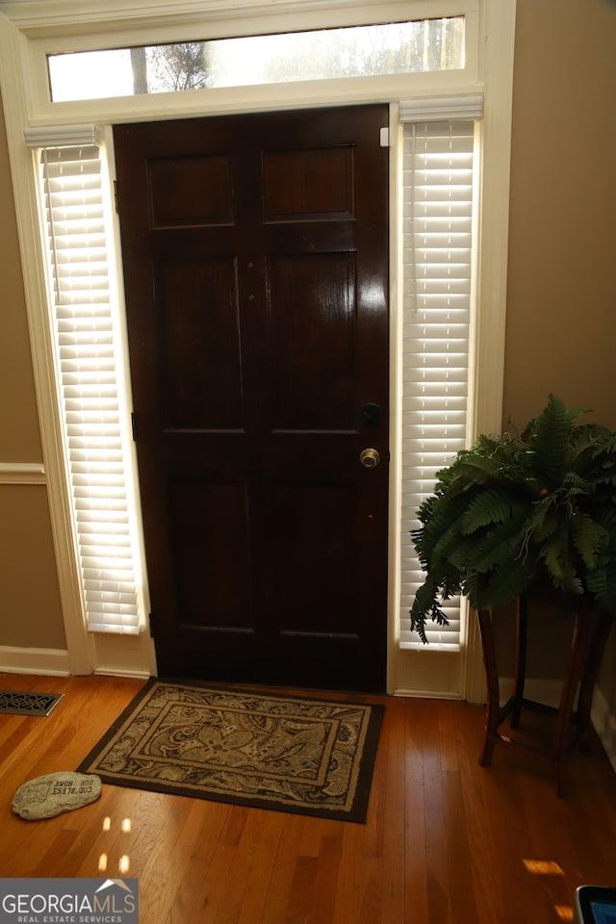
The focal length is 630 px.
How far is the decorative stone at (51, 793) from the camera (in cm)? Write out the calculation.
Opposite edges: (11, 808), (101, 781)
Actual span ≈ 31.3 cm
Apparent span = sqrt((101 - 11)^2 + (808 - 781)^2) = 94 px
Depth = focal length * actual span / apparent span = 630 * 31.3 / 94 = 209.8 cm
